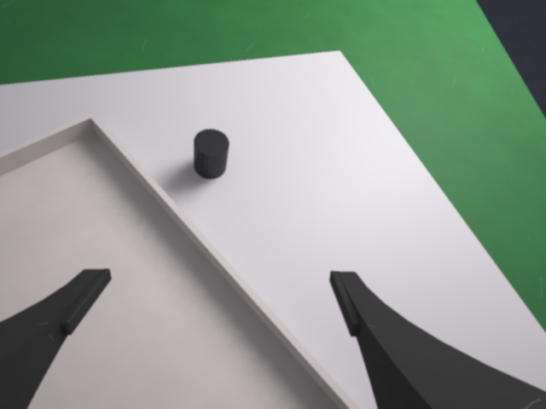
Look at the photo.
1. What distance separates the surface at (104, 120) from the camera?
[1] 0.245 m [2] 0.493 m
[1]
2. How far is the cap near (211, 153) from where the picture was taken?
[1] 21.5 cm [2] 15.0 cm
[1]
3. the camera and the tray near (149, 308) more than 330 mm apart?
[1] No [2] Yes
[1]
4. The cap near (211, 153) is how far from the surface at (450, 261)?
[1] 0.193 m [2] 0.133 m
[1]
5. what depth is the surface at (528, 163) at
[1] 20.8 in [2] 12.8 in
[2]
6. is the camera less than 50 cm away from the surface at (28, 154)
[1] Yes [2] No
[1]
